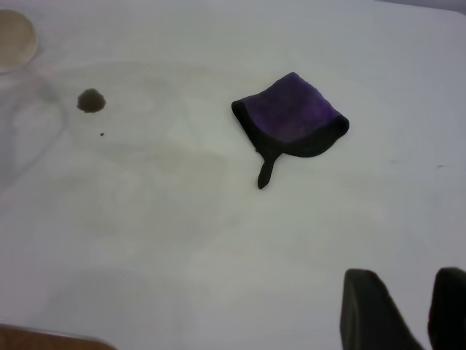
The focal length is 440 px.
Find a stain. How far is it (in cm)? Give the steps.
Location: (91, 100)
Opposite edges: (82, 110), (99, 93)
Span in the image = √((99 − 82)² + (110 − 93)²) = 24 px
True span ≈ 3.3 cm
Depth = focal length × true span ÷ span in the image = 440 × 3.3 ÷ 24 = 60.5 cm
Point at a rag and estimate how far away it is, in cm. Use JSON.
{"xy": [291, 117], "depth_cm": 57.6}
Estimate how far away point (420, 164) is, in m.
0.563
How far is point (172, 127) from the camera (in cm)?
57.6
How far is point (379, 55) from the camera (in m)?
0.660
